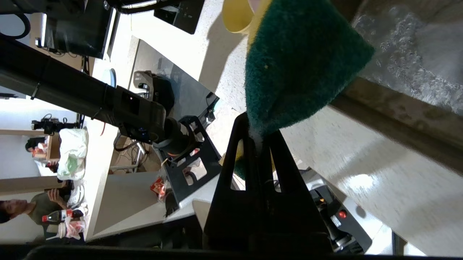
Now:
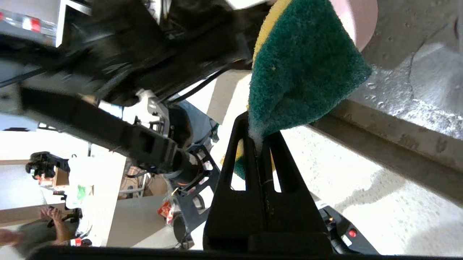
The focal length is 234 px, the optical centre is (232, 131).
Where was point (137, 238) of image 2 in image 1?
[129, 212]
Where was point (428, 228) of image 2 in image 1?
[426, 200]
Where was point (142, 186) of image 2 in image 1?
[136, 163]
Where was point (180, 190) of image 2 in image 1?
[170, 161]
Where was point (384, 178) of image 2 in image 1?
[383, 147]
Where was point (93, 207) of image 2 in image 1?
[84, 179]
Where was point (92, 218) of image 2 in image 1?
[83, 189]
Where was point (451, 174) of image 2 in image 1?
[452, 151]
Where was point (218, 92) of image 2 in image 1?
[214, 60]
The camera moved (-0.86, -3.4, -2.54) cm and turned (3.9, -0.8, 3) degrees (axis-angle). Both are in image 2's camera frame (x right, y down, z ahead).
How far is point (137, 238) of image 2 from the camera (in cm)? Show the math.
In image 1: (129, 212)
Lens distortion: small
Corrected for the turn = (129, 212) rotated by (-3.9, 0.8, -3) degrees = (135, 235)
Shift in y = 235 - 238 = -3 px, too small to triangulate
Estimated depth ≈ 165.0 cm
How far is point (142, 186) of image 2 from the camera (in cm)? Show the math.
In image 1: (136, 163)
Lens distortion: small
Corrected for the turn = (136, 163) rotated by (-3.9, 0.8, -3) degrees = (141, 184)
Shift in y = 184 - 186 = -2 px, too small to triangulate
Estimated depth ≈ 280.2 cm
